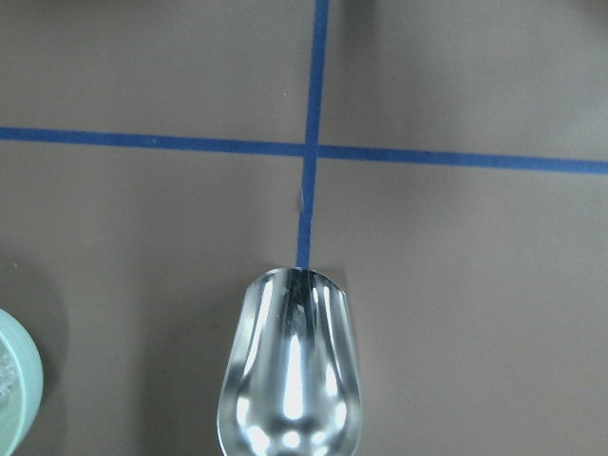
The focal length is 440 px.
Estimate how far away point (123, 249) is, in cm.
33.2
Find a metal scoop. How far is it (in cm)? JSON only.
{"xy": [290, 398], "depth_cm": 30.0}
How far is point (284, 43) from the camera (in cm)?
32.7
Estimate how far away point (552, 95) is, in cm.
32.3
